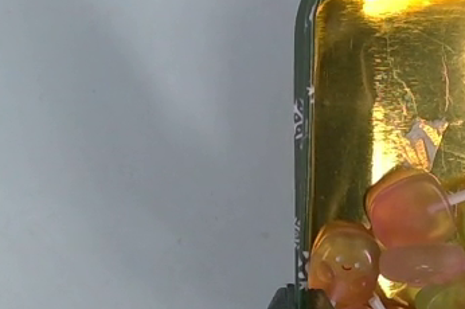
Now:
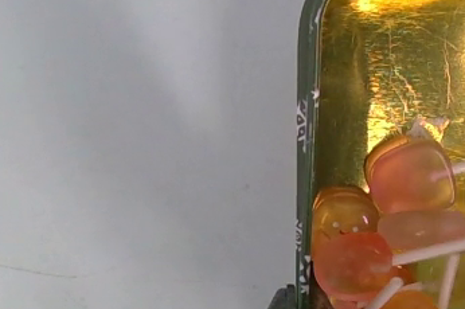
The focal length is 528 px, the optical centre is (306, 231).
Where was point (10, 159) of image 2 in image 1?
out of view
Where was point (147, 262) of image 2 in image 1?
out of view
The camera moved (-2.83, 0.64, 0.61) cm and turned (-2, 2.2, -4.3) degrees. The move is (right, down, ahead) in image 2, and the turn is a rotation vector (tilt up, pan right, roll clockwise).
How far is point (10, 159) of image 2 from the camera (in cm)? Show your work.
Same point in image 1: out of view, so can't triangulate
Estimated depth: about 14.7 cm
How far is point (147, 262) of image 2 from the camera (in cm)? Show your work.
Same point in image 1: out of view, so can't triangulate
Estimated depth: about 15.8 cm
